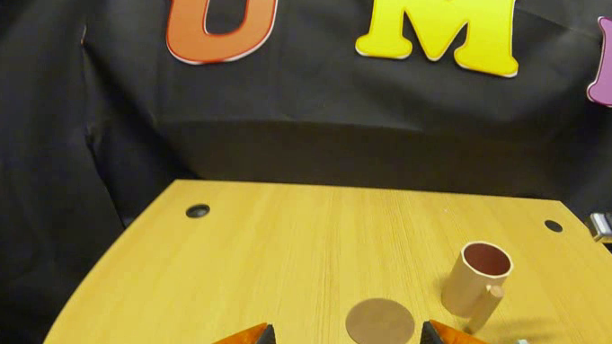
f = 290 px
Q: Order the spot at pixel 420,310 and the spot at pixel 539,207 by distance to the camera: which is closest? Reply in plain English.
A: The closer one is the spot at pixel 420,310.
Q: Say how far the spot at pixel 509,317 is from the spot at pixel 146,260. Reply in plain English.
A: ~56.8cm
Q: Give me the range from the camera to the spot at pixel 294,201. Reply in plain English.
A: It's about 58.5cm away.
